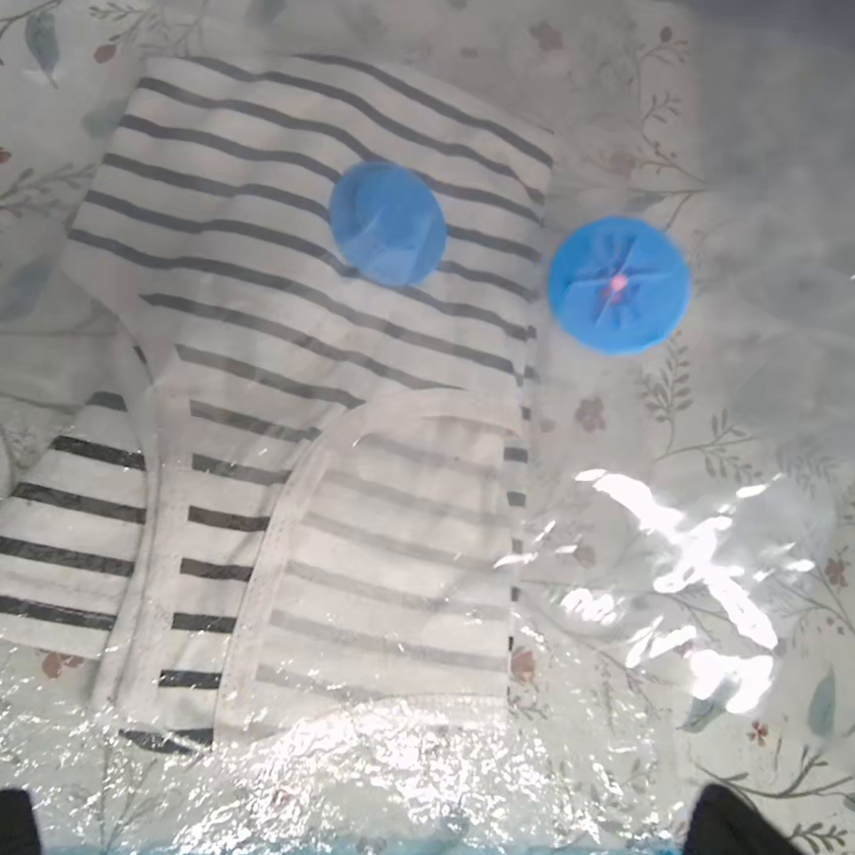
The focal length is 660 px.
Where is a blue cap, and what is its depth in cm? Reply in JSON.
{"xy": [388, 215], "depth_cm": 29.5}
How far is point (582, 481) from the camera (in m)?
0.294
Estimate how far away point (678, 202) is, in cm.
34.7
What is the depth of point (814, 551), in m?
0.318
